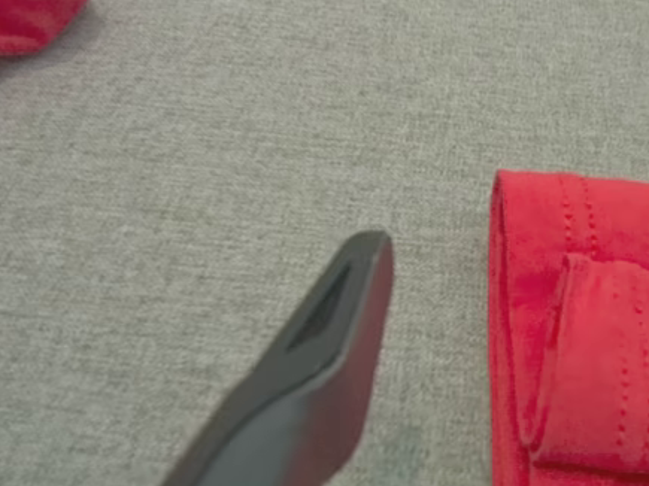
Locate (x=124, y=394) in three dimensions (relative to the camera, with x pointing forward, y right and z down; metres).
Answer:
(0.149, -0.035, 0.028)

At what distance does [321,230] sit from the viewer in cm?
16.7

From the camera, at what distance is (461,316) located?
0.490 feet

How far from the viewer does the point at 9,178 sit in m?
0.19

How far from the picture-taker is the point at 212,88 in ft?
0.66

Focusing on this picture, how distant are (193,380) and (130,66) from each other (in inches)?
3.89

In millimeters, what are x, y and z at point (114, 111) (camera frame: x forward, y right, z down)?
(198, -50, -33)

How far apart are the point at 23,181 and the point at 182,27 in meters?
0.06

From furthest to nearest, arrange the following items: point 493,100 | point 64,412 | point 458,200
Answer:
1. point 493,100
2. point 458,200
3. point 64,412

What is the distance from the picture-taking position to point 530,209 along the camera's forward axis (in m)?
0.14

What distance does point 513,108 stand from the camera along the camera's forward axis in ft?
0.62

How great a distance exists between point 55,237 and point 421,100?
90mm

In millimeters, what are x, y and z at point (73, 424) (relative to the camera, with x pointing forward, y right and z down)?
(146, -43, 32)

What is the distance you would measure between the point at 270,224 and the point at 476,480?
0.239 feet

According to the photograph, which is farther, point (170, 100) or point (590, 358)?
point (170, 100)

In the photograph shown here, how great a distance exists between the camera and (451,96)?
0.633 feet

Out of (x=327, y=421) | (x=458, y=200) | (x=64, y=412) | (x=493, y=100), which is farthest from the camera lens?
(x=493, y=100)

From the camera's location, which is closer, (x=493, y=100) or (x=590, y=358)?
(x=590, y=358)

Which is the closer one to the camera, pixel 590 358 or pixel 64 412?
pixel 590 358

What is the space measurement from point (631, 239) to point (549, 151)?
1.95 inches

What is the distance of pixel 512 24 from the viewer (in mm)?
213

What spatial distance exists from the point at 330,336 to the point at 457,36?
0.15 meters

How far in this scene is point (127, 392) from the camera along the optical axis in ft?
0.49
